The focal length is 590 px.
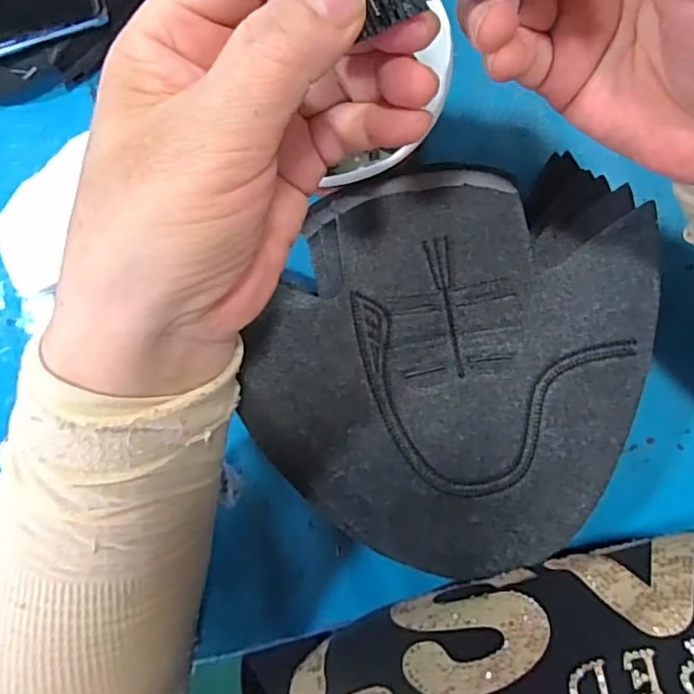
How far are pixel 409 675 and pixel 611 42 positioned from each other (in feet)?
0.752

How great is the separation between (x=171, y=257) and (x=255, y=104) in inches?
1.73

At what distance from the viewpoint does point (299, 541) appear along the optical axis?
0.344 m

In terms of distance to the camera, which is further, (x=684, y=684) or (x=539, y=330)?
(x=539, y=330)

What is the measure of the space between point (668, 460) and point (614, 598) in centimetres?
11.9

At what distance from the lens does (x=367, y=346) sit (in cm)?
27.1

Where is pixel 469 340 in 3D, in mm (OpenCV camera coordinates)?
(56, -5, 265)

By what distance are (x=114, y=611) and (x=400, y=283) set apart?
15.6 centimetres

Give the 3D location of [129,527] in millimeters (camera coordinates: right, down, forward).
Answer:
(-68, 54, 224)

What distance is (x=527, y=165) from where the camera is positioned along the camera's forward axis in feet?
1.005

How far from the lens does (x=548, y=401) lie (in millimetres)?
261

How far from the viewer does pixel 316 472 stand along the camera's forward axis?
27.6 cm

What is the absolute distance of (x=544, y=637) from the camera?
9.01 inches

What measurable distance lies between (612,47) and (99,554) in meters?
0.239

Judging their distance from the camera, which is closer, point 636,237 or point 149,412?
point 149,412

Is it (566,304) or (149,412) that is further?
(566,304)

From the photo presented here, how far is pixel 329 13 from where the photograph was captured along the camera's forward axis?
13.4 centimetres

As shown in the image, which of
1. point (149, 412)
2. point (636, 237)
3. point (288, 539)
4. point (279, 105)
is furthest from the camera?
point (288, 539)

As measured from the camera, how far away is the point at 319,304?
0.891ft

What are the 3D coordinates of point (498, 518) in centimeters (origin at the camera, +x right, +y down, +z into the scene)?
(6.7, 6.9, 26.9)

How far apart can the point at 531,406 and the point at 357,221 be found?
113 mm

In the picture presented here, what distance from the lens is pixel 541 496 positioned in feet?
0.870

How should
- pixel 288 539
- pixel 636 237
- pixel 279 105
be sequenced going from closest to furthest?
pixel 279 105
pixel 636 237
pixel 288 539
